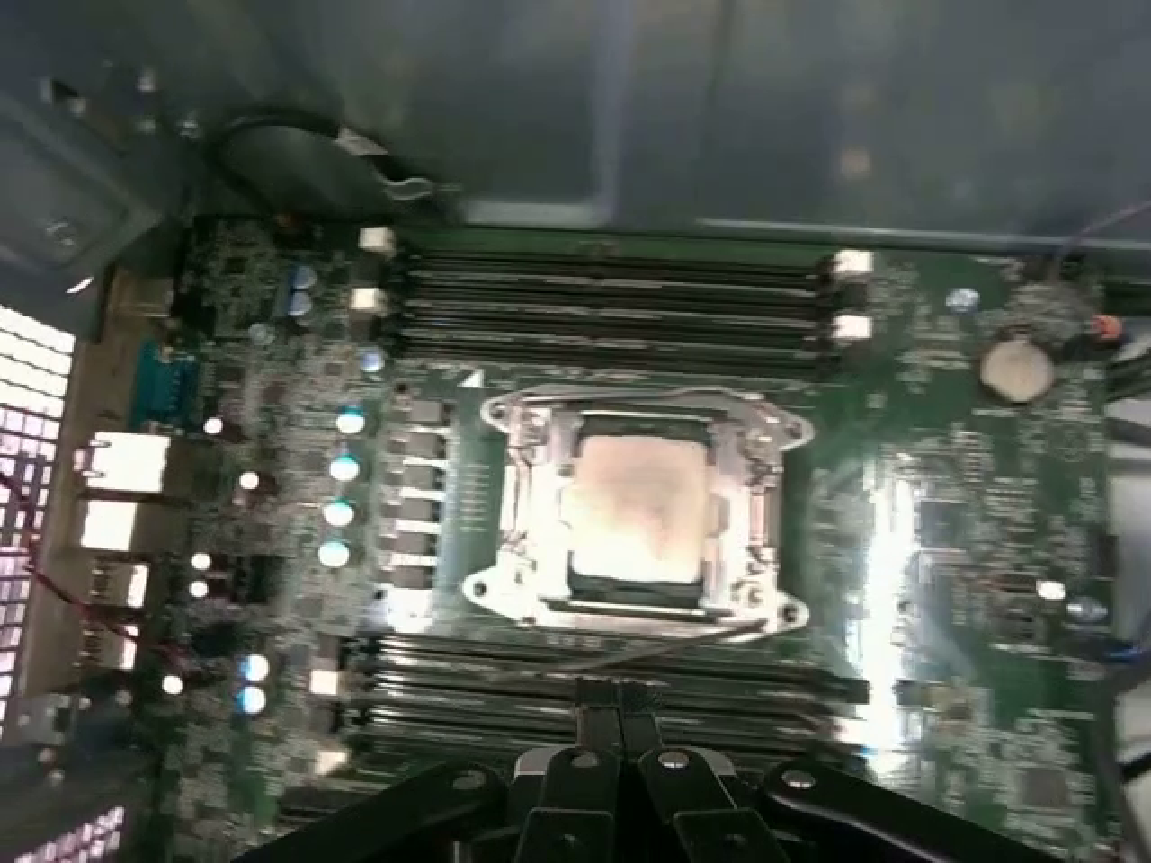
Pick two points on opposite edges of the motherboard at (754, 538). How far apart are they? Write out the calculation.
True span: about 28.9 cm
Edges: (189, 540), (1108, 538)
Span in the image = sqrt((1108 - 189)^2 + (540 - 538)^2) = 919 px
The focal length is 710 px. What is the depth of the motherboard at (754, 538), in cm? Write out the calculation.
Distance = focal length * true span / span in the image = 710 * 28.9 / 919 = 22.3 cm
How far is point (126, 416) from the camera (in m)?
0.23
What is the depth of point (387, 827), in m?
0.09
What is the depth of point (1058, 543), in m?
0.22
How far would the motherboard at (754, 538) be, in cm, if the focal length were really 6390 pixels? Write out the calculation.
Distance = focal length * true span / span in the image = 6390 * 28.9 / 919 = 200.9 cm
